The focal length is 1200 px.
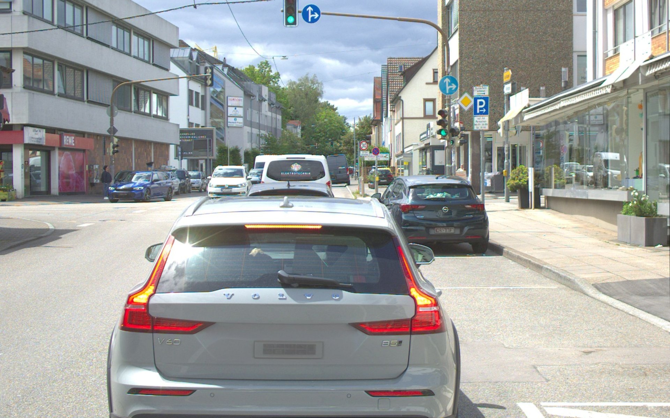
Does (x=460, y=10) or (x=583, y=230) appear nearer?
(x=583, y=230)

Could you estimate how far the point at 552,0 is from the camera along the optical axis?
2083 inches

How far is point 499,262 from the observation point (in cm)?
2063

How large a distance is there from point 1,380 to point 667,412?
16.7 feet

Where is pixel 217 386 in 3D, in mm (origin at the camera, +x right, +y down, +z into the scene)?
(-542, 854, 5641)

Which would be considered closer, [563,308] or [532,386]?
[532,386]

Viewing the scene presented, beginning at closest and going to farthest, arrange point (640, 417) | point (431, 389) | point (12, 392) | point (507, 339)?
point (431, 389) < point (640, 417) < point (12, 392) < point (507, 339)

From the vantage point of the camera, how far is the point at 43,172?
6033 centimetres

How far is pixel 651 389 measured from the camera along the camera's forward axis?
9122 mm

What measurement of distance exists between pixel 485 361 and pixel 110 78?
62276mm

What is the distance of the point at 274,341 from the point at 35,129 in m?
53.8

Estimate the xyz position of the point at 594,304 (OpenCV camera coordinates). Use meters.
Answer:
(3.22, 1.22, 14.68)

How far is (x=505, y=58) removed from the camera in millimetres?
52979

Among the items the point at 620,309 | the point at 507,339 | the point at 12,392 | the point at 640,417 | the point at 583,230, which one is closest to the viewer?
the point at 640,417

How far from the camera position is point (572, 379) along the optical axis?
9.63 metres

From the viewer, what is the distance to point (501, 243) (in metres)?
23.4

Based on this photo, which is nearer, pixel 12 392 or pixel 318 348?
pixel 318 348

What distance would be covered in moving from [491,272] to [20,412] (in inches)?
450

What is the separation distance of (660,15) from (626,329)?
2076cm

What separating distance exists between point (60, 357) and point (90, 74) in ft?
195

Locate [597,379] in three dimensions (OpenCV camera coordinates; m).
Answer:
(2.12, 1.39, 9.54)

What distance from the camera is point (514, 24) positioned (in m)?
53.0

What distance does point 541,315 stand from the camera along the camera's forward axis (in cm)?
1364
